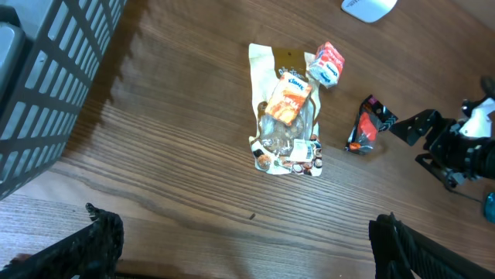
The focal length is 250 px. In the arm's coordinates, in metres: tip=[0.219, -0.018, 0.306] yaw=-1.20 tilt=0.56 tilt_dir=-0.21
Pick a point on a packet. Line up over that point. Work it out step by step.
Packet: at (286, 146)
Where the gripper would land: (182, 161)
Offset right in the image ≈ 0.172 m
Offset up in the image ≈ 0.024 m
Image right, in the arm's axes = (cos(yaw), sin(yaw)) = (cos(-1.20), sin(-1.20)) = (0.362, -0.932)
Image up, in the arm's axes = (-sin(yaw), cos(yaw)) = (0.932, 0.362)
Move = offset right × image right + offset up × image up = 0.172 × (0.362, -0.932) + 0.024 × (0.932, 0.362) = (0.085, -0.152) m
New position = tip + move = (0.219, -0.018) + (0.085, -0.152) = (0.304, -0.170) m
Distance to move = √(0.085² + (-0.152)²) = 0.174 m
Lined up already (within 0.02 m)? 0.174 ≥ 0.02, so no
